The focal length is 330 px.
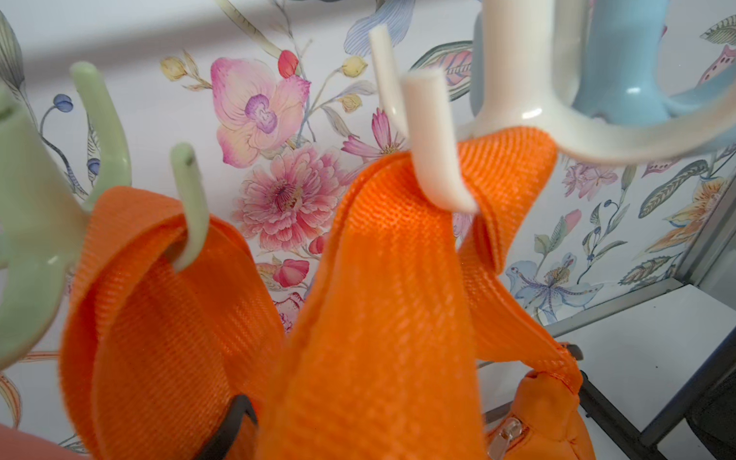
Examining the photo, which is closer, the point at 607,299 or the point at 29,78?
the point at 29,78

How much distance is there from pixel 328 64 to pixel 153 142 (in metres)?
0.159

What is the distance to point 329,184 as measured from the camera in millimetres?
335

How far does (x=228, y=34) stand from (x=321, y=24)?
7.3 cm

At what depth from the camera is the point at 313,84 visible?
0.927 ft

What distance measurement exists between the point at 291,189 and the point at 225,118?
86 mm

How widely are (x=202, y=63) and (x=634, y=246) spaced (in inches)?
27.88

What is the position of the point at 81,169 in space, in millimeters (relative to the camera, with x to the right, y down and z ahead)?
(-234, -47, 239)

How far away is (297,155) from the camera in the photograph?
0.306 meters

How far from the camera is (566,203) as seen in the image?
0.505m

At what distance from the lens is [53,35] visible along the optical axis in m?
0.199

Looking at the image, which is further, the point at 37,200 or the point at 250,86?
the point at 250,86

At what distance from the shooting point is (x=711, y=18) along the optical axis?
0.425 m

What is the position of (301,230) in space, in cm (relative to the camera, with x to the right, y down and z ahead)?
(-7.4, 0.1, 34.9)

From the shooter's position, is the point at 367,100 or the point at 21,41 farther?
the point at 367,100

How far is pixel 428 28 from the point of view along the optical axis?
303 millimetres

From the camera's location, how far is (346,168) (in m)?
0.335

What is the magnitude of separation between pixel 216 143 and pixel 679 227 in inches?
29.59

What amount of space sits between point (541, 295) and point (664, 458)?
0.788 ft

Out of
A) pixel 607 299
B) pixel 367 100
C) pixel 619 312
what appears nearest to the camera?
pixel 367 100

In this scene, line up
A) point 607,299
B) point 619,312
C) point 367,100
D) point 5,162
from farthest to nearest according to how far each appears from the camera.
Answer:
point 607,299 > point 619,312 > point 367,100 > point 5,162

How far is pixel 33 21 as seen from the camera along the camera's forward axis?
0.192 m

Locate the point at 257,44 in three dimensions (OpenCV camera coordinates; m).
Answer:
(-0.088, -0.135, 0.251)
